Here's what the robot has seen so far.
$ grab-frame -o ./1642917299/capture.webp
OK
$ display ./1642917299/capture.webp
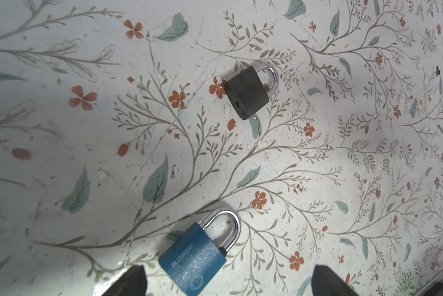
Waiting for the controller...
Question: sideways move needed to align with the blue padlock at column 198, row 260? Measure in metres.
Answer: 0.020 m to the left.

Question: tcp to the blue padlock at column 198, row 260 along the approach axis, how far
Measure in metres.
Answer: 0.037 m.

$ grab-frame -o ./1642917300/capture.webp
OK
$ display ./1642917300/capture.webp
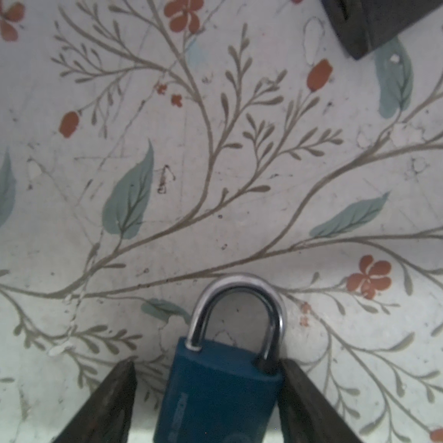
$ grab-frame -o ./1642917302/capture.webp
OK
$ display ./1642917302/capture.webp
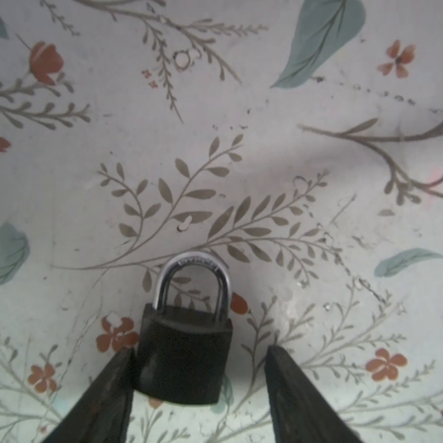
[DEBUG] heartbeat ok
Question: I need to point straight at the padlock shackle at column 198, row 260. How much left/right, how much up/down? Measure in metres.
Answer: 0.000 m to the left, 0.035 m up.

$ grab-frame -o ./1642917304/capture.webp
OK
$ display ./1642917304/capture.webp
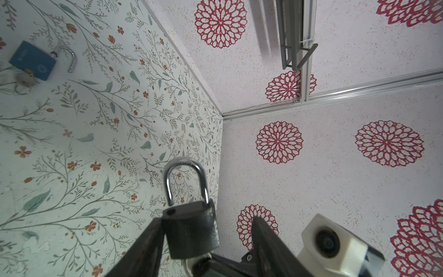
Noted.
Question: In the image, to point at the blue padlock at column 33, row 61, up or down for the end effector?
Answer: Up.

